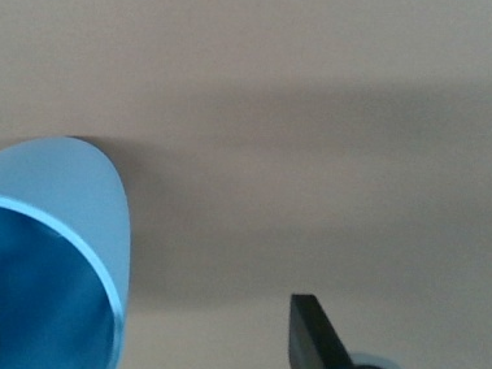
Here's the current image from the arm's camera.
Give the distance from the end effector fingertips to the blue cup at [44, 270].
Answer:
6.6 cm.
